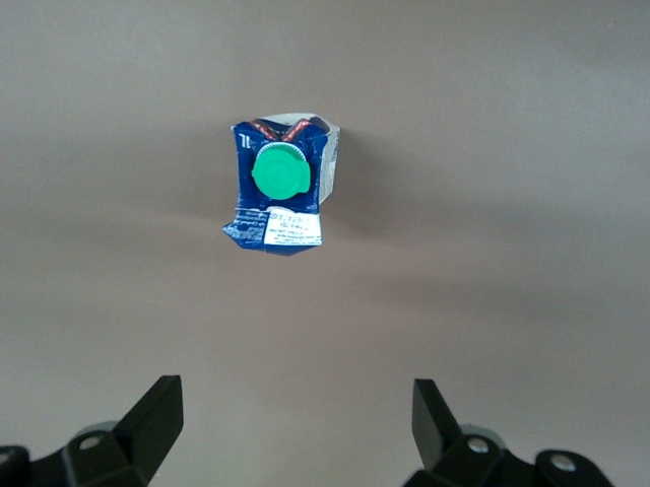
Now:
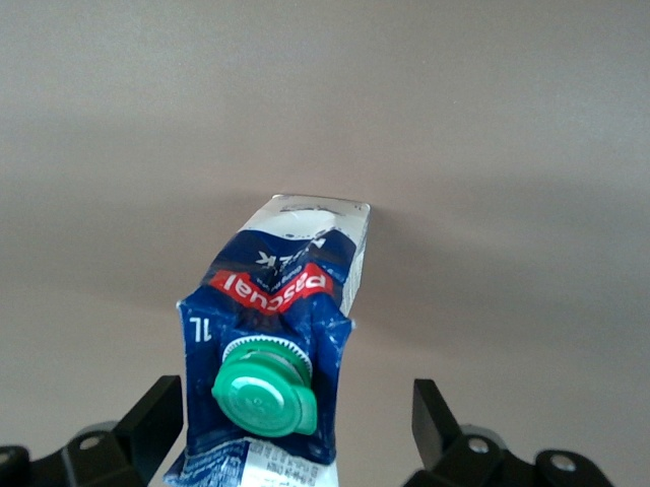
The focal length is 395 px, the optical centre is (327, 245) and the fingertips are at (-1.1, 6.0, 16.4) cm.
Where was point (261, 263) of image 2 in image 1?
[271, 130]
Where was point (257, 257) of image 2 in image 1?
[269, 126]
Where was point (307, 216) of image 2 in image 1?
[297, 114]
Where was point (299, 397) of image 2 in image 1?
[302, 167]
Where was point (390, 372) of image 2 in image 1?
[353, 259]
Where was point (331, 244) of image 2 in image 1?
[315, 120]
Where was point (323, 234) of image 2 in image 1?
[309, 118]
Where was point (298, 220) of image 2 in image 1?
[291, 116]
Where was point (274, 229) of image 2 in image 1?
[277, 119]
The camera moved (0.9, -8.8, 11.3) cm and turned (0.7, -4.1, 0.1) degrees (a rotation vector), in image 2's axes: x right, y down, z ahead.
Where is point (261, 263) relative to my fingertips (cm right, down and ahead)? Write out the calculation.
In image 1: (271, 130)
Lens distortion: small
Corrected for the turn = (271, 130) rotated by (-0.7, 4.1, -0.1) degrees = (300, 136)
Parallax in y = 136 - 263 = -127 px
Pixels from centre = 136 - 245 = -109 px
Depth = (focal length * move down - pixels from centre * move ahead) / parallax = (395 * (-8.8) - (-109) * 11.3) / (-127) = (-3476 - (-1231.7)) / (-127) = -2244.3 / (-127) = 17.7 cm
Right of the camera = (x - centre x) * depth / focal length = (261 - 327) * 17.7 / 395 = -3.0 cm
Down from the camera = (y - centre y) * depth / focal length = (263 - 245) * 17.7 / 395 = 0.8 cm
From the fingertips = (right, down, depth) - fingertips = (-3.0, 0.8, 17.7) - (-1.1, 6.0, 16.4) = (-1.9, -5.2, 1.3) cm
Would closing now pinch that exact spot? no
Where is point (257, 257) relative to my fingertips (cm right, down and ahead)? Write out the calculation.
In image 1: (269, 126)
Lens distortion: small
Corrected for the turn = (269, 126) rotated by (-0.7, 4.1, -0.1) degrees = (298, 132)
Parallax in y = 132 - 257 = -125 px
Pixels from centre = 132 - 245 = -113 px
Depth = (focal length * move down - pixels from centre * move ahead) / parallax = (395 * (-8.8) - (-113) * 11.3) / (-125) = (-3476 - (-1276.9)) / (-125) = -2199.1 / (-125) = 17.6 cm
Right of the camera = (x - centre x) * depth / focal length = (257 - 327) * 17.6 / 395 = -3.1 cm
Down from the camera = (y - centre y) * depth / focal length = (257 - 245) * 17.6 / 395 = 0.5 cm
From the fingertips = (right, down, depth) - fingertips = (-3.1, 0.5, 17.6) - (-1.1, 6.0, 16.4) = (-2.0, -5.5, 1.2) cm
Would closing now pinch that exact spot? no
